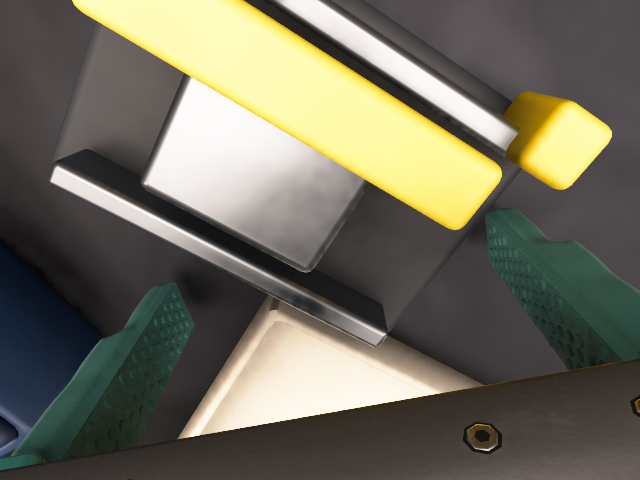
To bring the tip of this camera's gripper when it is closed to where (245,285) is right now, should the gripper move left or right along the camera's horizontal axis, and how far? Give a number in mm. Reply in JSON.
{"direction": "left", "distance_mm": 33}

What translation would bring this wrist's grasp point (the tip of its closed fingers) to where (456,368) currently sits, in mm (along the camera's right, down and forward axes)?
(55, 44, 30)

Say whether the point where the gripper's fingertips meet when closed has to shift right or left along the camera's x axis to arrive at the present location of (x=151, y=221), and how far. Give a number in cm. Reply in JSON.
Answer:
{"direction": "left", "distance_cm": 5.1}

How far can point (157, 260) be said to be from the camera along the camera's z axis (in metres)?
0.165

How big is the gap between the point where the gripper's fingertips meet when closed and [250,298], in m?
0.038

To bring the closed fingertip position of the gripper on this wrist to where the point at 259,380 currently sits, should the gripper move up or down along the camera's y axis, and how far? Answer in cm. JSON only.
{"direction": "down", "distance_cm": 4.9}

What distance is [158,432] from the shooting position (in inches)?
8.00

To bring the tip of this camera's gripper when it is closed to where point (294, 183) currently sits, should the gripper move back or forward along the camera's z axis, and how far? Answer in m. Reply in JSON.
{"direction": "back", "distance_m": 0.050}

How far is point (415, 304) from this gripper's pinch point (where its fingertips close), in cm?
4.1

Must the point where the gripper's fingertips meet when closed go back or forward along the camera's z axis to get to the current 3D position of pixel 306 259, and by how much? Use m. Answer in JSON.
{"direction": "back", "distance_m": 0.041}

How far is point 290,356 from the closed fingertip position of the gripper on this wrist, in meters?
0.047

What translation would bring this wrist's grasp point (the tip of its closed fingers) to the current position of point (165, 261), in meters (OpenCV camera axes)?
(-0.063, -0.003, 0.012)

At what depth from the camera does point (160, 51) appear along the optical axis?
0.084 metres

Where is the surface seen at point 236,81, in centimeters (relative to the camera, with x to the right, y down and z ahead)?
(-1.7, -3.2, 8.6)

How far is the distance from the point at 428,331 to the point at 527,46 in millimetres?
108

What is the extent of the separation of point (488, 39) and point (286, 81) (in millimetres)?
79

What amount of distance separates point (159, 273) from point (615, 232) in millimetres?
172

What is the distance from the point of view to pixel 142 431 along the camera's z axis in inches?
4.55

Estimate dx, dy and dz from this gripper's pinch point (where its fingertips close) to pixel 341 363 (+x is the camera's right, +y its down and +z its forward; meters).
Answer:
(0.006, 0.040, 0.025)

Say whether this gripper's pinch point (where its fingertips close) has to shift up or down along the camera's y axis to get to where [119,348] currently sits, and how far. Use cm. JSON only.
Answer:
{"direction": "down", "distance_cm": 1.9}
